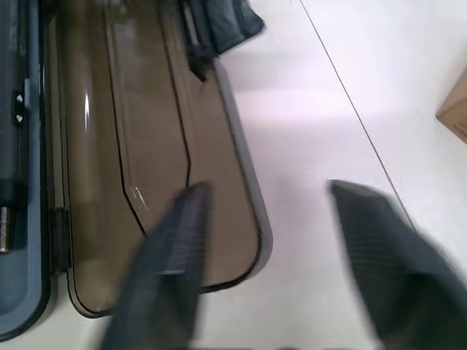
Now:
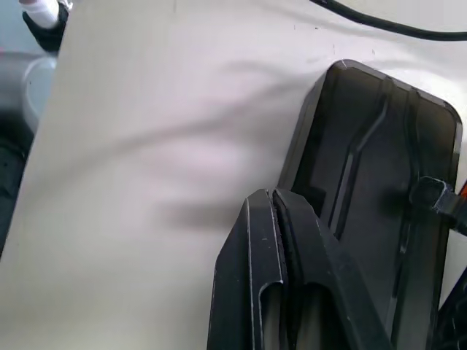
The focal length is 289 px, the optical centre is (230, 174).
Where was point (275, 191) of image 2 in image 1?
on the gripper
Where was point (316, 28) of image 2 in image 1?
out of view
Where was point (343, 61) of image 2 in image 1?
out of view
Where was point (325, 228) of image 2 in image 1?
on the gripper
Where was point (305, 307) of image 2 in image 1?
on the gripper
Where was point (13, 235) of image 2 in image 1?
out of view
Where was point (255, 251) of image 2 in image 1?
on the gripper
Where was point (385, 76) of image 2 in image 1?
out of view
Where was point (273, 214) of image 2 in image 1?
on the gripper
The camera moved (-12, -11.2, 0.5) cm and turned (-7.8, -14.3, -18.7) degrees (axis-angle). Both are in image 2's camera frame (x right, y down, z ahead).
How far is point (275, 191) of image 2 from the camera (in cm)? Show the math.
Match in image 1: it moves with the camera, so can't triangulate
Depth ≈ 8.7 cm
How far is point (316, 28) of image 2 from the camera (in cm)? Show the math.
Match in image 1: out of view, so can't triangulate
Depth ≈ 16.5 cm
